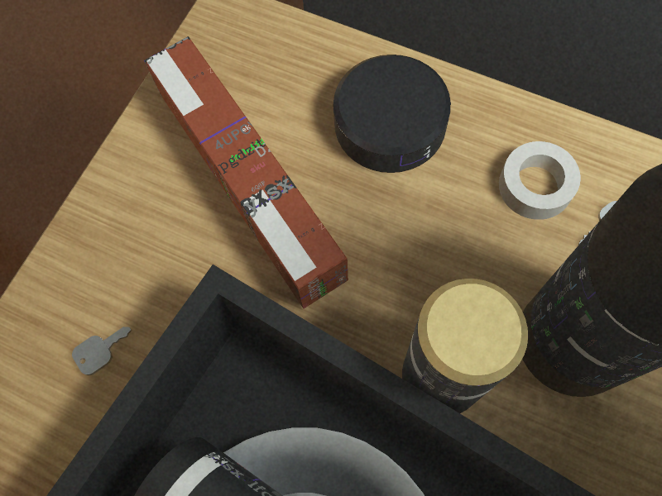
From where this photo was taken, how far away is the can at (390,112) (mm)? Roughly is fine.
The photo places the can at (390,112) at a depth of 480 millimeters.
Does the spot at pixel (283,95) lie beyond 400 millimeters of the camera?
Yes.
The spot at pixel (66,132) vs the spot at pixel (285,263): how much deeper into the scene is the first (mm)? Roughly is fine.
Relative to the camera, the spot at pixel (66,132) is deeper than the spot at pixel (285,263) by 1088 millimeters.
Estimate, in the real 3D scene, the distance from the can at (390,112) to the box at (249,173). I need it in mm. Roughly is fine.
Between the can at (390,112) and the box at (249,173), the distance is 111 millimeters.
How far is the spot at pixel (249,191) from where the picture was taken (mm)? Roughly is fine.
Relative to the camera, the spot at pixel (249,191) sits at a depth of 449 millimeters.
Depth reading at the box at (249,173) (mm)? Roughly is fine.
Relative to the camera, the box at (249,173) sits at a depth of 454 millimeters.
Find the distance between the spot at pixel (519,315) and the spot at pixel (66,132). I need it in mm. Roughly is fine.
The real-world distance between the spot at pixel (519,315) and the spot at pixel (66,132) is approximately 1407 millimeters.
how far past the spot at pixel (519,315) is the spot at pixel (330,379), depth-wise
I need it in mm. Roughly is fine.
The additional distance from the camera to the spot at pixel (330,379), beyond the spot at pixel (519,315), is 113 millimeters.
